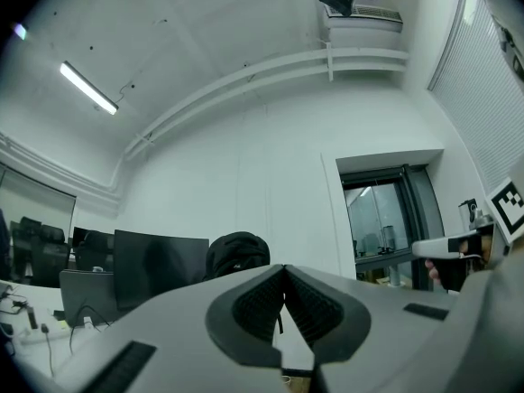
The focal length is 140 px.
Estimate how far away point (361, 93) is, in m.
1.18
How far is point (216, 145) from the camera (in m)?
1.47
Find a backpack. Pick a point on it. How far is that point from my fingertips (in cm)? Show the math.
Where the fingertips would meet: pixel (289, 261), depth ≈ 11.0 cm
Backpack: pixel (234, 252), depth ≈ 54.4 cm
Ahead = object depth − fingertip depth = 54.4 − 11.0 = 43.4 cm
Right of the fingertips ≈ -20.4 cm
Down from the fingertips ≈ 17.6 cm
Straight-line distance = √(ahead² + right² + down²) = √(43.4² + (-20.4)² + 17.6²) = 51.1 cm
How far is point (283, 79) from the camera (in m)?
1.18
